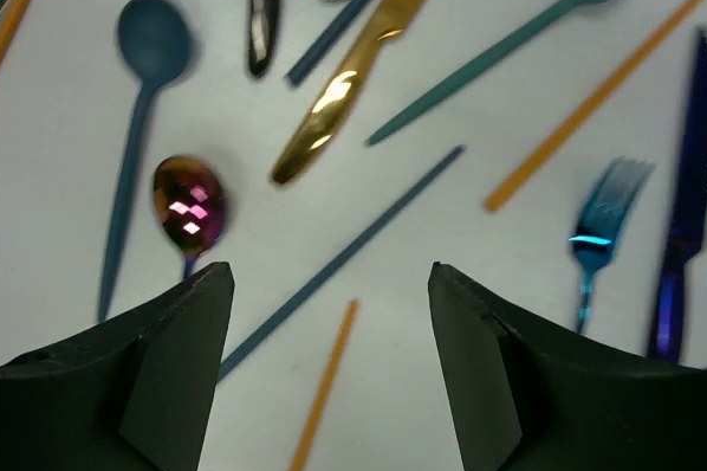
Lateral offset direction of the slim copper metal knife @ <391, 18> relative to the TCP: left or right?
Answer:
Right
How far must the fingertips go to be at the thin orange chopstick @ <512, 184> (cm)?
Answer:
Around 13.7 centimetres
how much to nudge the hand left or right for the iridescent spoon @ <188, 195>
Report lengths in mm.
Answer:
Left 67 millimetres
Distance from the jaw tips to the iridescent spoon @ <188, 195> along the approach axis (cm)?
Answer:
Around 6.7 centimetres
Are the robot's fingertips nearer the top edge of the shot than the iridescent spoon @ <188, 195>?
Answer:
No
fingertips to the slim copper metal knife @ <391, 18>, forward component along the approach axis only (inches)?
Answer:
Around 6.0 inches
